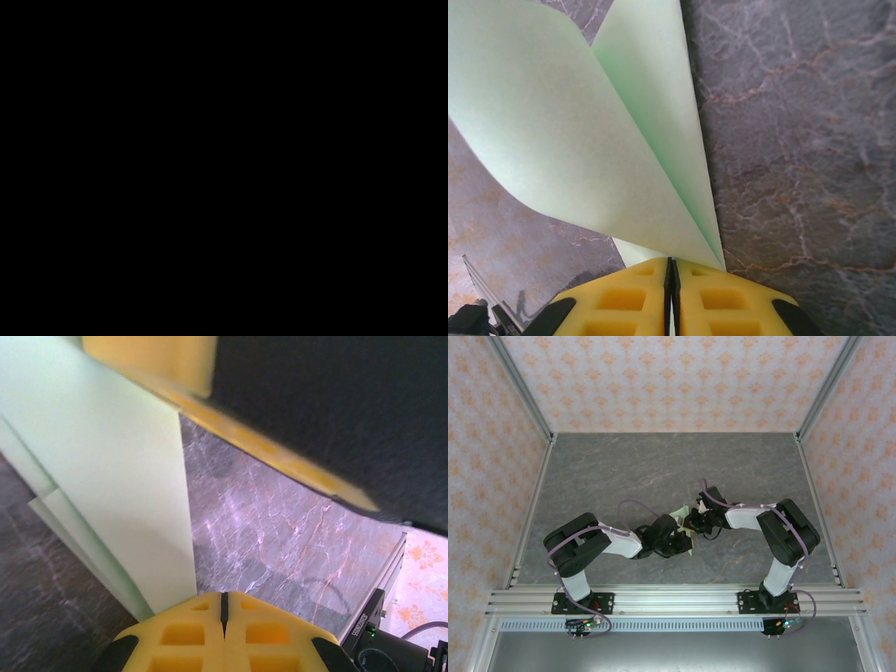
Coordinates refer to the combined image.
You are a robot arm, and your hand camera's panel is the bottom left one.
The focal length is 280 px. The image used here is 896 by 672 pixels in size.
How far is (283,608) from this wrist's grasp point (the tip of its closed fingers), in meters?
0.074

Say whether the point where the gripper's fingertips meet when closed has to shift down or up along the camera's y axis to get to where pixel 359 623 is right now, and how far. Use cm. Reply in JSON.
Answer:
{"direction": "down", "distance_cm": 10.2}

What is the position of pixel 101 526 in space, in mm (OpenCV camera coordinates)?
(-28, 5, 64)

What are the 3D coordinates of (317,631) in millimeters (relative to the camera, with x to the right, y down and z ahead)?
(23, 30, 66)

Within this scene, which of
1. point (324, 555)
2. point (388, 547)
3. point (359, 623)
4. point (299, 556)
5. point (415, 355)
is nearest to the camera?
point (415, 355)

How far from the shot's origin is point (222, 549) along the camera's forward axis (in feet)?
0.337

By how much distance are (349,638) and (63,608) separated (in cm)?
31.7

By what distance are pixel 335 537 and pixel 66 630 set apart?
0.183m

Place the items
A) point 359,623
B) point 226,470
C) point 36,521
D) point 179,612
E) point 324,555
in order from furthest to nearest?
point 359,623 → point 324,555 → point 226,470 → point 179,612 → point 36,521

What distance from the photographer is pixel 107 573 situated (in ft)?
0.223

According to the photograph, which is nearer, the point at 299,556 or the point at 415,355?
the point at 415,355

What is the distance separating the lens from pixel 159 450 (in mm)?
72

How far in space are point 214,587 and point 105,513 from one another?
0.054 m

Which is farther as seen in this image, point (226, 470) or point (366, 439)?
point (226, 470)

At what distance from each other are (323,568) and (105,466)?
0.174 meters

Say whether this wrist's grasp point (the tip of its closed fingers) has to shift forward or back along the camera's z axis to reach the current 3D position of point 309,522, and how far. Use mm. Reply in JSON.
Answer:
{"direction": "forward", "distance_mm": 67}

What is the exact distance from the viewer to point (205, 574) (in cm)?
9.8

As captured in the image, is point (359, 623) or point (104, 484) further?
point (359, 623)

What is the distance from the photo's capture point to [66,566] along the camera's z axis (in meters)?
0.061

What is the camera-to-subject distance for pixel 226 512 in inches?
3.96

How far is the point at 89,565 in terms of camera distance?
6.5 cm

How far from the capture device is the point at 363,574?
29.9 cm

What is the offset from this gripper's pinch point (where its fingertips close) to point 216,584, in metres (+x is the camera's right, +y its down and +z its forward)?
(-0.003, -0.005, 0.010)

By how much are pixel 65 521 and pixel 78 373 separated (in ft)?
0.100

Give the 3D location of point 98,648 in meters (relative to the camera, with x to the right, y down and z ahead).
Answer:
(-0.032, 0.037, 0.071)

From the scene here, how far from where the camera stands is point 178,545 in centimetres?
8.1

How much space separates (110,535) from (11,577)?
0.020 metres
